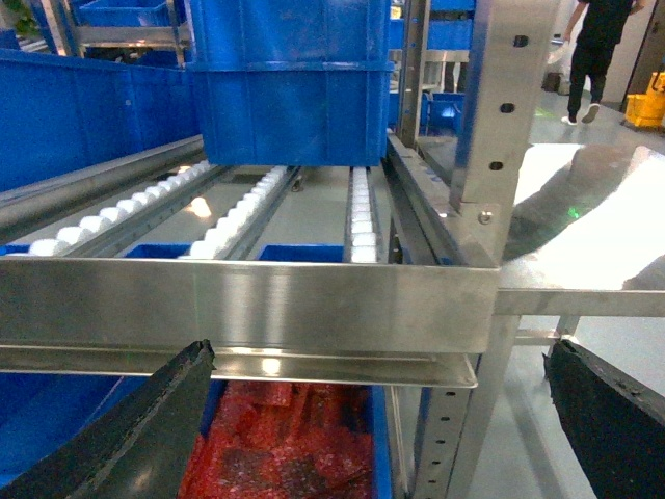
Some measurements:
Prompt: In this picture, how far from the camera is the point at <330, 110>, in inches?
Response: 27.7

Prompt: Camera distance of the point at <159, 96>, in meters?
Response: 0.851

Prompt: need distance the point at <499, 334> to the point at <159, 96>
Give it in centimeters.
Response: 78.4

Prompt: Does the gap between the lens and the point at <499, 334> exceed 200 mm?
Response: yep

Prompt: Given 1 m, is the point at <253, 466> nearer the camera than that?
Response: yep

